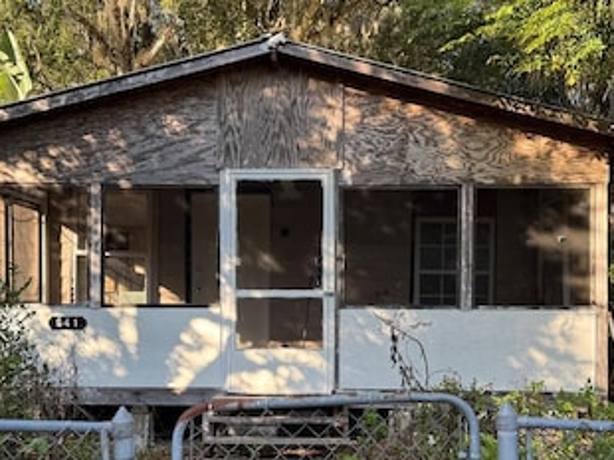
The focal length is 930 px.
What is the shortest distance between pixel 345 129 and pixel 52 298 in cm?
529

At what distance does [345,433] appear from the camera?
8.64 meters

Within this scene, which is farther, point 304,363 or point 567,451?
point 304,363

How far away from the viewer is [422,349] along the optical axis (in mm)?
8937

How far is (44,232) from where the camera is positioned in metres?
12.4

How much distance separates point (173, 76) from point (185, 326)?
8.53 feet

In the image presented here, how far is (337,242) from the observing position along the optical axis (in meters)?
9.88

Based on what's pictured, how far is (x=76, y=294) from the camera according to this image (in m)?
12.3

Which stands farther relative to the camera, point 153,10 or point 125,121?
point 153,10

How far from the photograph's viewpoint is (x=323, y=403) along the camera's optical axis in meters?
2.94

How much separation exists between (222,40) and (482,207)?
10.9 metres

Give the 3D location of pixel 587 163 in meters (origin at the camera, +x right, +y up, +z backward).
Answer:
(2.93, 0.68, -9.81)

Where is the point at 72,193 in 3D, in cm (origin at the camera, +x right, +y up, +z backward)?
(-321, 49, -1279)

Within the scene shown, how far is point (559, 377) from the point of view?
31.6ft

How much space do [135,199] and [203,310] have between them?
12.2 feet

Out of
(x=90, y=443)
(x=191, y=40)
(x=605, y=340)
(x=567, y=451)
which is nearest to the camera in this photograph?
(x=567, y=451)

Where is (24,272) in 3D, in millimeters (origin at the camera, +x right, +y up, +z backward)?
(-3858, -590, -12674)

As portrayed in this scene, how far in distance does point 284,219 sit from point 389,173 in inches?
145

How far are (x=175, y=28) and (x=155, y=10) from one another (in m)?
1.19

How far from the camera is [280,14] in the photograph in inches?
875

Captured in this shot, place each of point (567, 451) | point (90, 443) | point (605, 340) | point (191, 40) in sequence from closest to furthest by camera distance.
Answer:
point (567, 451), point (90, 443), point (605, 340), point (191, 40)

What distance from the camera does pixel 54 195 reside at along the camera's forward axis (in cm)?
1281
